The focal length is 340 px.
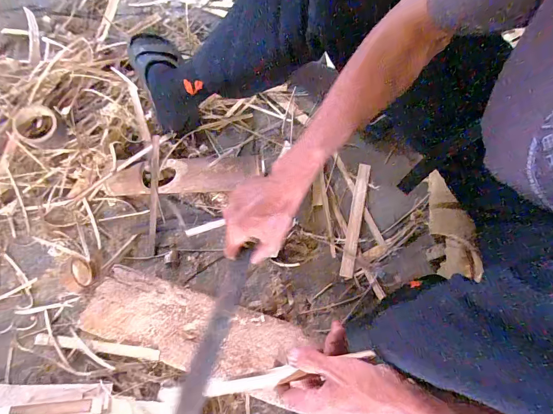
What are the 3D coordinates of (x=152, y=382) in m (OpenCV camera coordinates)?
(-0.203, 0.289, 0.555)

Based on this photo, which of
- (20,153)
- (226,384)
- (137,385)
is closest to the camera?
(226,384)

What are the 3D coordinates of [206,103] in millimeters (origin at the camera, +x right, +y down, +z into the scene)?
(-150, -224, 728)

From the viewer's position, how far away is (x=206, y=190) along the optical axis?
0.653 metres

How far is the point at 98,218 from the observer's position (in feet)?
2.184

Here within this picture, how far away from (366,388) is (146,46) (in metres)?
0.732

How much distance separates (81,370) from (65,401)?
1.84 inches

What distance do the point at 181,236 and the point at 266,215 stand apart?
0.989 feet

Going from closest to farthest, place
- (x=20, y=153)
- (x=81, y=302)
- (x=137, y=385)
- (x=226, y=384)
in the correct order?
1. (x=226, y=384)
2. (x=137, y=385)
3. (x=81, y=302)
4. (x=20, y=153)

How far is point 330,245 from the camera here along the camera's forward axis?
637 millimetres

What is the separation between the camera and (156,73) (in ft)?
2.294

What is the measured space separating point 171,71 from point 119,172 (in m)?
0.250

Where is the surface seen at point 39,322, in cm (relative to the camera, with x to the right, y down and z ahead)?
(-42.0, 20.5, 60.0)

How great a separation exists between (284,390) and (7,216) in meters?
0.631

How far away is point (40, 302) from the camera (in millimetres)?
612

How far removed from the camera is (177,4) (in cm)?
86.4

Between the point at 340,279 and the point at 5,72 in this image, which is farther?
the point at 5,72

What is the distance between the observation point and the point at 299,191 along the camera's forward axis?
1.309 feet

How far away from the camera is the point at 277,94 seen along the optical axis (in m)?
0.756

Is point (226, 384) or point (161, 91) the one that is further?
point (161, 91)

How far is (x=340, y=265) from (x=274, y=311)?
14.7 cm

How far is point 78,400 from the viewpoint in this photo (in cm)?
53.7

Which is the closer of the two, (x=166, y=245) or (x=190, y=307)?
(x=190, y=307)
